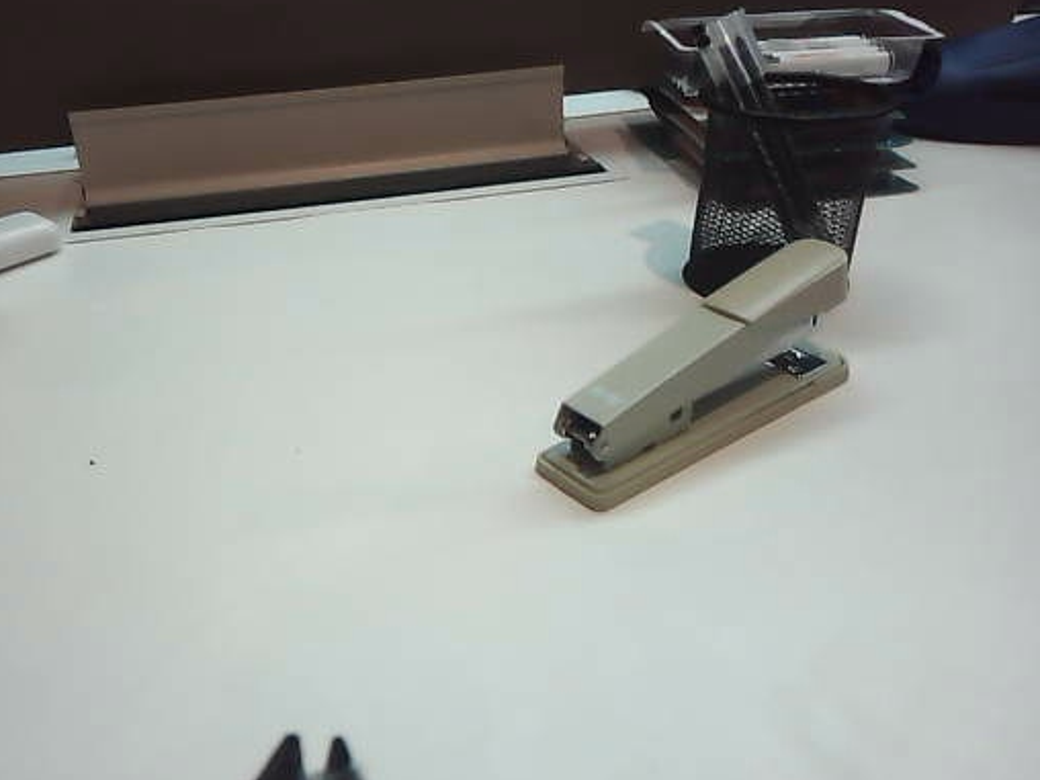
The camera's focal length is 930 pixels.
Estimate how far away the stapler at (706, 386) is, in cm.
38.2
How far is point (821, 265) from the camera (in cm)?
38.3
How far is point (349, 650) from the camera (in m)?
0.299
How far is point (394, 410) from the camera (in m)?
0.418
